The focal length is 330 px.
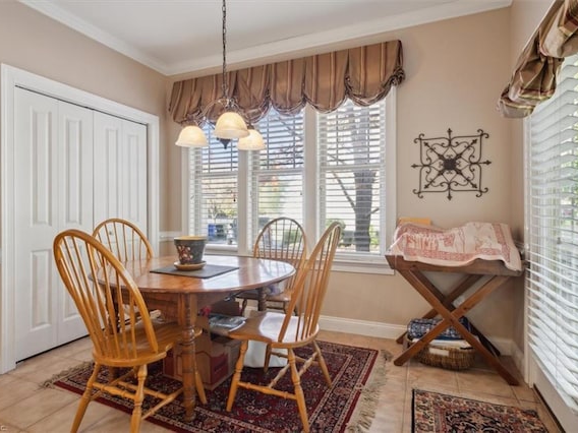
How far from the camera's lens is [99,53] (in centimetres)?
304

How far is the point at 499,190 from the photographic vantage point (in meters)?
2.47

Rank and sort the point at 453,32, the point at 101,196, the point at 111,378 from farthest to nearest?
the point at 101,196 → the point at 453,32 → the point at 111,378

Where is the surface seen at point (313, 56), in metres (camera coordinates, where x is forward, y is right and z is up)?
(2.94, 0.23, 1.44)

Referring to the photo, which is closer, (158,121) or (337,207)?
(337,207)

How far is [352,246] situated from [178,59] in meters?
2.70

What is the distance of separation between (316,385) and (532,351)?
1.35m

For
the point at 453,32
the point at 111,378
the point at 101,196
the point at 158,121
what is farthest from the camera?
the point at 158,121

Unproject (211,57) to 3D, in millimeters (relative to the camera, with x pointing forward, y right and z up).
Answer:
(3461, -813, 1671)

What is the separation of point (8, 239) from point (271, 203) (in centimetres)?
205

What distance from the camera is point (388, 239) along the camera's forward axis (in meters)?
2.79

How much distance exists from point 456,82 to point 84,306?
2897 millimetres

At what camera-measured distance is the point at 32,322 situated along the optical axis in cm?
252

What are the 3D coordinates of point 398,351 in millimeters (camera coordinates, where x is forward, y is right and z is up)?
(2540, 856, -1052)

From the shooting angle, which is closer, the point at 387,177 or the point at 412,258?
the point at 412,258

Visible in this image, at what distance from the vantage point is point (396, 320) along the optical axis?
277cm

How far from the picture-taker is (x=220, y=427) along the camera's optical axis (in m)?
1.65

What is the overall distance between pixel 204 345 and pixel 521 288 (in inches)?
87.9

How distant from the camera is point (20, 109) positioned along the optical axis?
8.00 feet

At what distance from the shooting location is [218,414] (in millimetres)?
1755

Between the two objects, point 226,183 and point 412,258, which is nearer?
point 412,258

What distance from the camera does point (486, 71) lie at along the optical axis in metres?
2.49

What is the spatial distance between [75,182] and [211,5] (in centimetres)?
184
